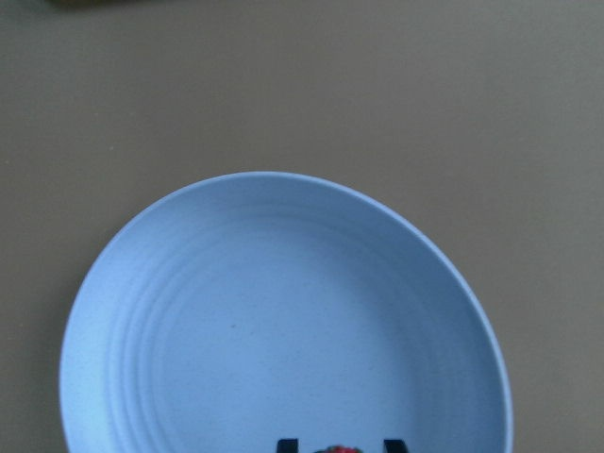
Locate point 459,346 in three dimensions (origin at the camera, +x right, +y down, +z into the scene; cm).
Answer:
(7.4, 5.8, 20.7)

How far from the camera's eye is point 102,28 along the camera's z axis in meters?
0.262

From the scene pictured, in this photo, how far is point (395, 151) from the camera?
0.226 metres

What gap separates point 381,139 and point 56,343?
227mm

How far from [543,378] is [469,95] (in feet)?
0.471

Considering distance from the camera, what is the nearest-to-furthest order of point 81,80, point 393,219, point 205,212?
point 393,219, point 205,212, point 81,80

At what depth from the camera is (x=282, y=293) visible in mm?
234

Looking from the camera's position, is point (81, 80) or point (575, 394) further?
point (81, 80)

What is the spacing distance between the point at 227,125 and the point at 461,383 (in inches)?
7.12

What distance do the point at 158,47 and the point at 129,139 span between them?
56 millimetres

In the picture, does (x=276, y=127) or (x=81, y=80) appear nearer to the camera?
(x=276, y=127)

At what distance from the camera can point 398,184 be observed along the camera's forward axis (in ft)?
0.741

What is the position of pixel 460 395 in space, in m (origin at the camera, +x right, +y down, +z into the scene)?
(0.075, 0.082, 0.209)

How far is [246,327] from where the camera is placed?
23.8cm

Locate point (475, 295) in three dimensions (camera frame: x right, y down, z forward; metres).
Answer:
(0.086, 0.035, 0.218)

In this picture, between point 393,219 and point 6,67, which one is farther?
point 6,67

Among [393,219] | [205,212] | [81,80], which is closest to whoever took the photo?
[393,219]

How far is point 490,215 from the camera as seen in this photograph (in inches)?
8.54

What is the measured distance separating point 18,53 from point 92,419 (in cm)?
22.7

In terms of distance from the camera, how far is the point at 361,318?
225mm

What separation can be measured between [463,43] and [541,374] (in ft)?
0.551

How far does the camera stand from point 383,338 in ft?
0.731

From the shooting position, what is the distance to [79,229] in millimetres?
263
